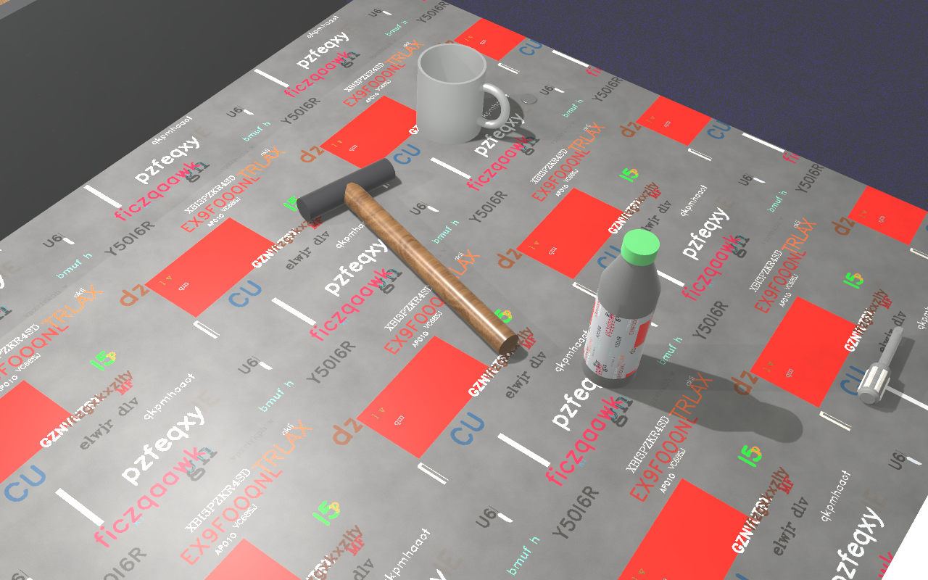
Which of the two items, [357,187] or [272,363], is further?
[357,187]

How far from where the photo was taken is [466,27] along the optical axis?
1.32 meters

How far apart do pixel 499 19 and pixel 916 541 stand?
2.18 metres

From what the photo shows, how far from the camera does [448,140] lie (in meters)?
1.16

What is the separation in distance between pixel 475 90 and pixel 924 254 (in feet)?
1.69

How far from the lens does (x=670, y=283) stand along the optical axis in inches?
40.82

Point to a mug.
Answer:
[454,101]

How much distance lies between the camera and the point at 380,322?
0.98 meters

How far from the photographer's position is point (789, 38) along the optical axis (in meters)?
2.55

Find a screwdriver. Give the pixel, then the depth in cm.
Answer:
(879, 371), 94.8 cm

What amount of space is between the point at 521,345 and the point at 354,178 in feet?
0.87

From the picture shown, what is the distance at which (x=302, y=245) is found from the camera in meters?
1.04

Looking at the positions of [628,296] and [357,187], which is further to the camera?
[357,187]

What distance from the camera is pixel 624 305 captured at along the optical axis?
0.86m

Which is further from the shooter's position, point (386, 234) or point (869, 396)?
point (386, 234)

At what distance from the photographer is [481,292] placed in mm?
1014

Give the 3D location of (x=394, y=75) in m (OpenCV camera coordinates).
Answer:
(-0.085, -0.264, 1.245)

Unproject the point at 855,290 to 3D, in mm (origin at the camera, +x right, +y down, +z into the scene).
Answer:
(404, 0, 1044)

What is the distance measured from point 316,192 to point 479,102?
0.721ft
